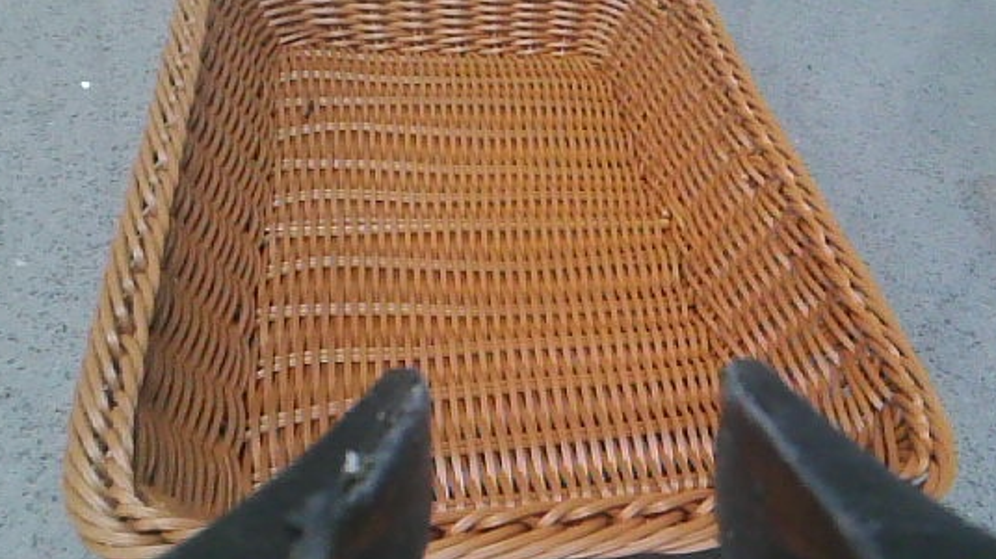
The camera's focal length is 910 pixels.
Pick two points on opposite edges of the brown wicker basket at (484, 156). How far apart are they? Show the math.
True span ≈ 24.1 cm
Edge pixels: (115, 239), (850, 248)
Apparent span = √((850 - 115)² + (248 - 239)²) = 735 px
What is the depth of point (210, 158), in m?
0.330
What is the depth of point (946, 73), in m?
0.595
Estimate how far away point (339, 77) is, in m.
0.438
